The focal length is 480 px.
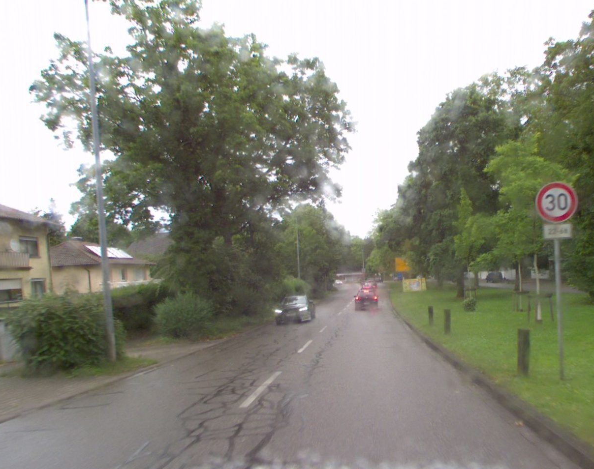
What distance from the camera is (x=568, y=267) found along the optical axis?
76.8ft

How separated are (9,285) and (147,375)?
25.0m

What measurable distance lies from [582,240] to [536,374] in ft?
69.7

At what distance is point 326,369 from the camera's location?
9212mm

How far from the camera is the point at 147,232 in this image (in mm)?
25695

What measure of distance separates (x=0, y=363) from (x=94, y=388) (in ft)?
18.2

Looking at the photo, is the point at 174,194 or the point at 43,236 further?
the point at 43,236

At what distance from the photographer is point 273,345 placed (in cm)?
1421

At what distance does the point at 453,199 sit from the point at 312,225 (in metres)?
30.3

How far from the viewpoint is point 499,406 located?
575 centimetres

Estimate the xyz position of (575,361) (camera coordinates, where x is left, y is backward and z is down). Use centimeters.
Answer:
(-510, -800, 227)

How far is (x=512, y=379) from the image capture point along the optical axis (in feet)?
20.8

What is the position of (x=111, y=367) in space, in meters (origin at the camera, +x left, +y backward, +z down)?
(4.17, -11.19, 3.06)

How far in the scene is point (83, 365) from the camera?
11082mm

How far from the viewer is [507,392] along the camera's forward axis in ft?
19.4

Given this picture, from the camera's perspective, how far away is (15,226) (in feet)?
112

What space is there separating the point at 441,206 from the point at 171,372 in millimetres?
36516

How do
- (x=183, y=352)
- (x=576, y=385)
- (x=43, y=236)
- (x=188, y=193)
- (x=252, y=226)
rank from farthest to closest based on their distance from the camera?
1. (x=43, y=236)
2. (x=252, y=226)
3. (x=188, y=193)
4. (x=183, y=352)
5. (x=576, y=385)

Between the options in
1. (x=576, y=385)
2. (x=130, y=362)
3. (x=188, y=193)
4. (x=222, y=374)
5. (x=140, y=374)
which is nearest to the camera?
(x=576, y=385)

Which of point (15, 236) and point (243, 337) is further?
point (15, 236)

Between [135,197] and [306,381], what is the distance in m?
14.5

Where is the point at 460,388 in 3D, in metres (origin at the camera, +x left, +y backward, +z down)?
(-2.50, -6.80, 2.30)

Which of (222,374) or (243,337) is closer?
(222,374)
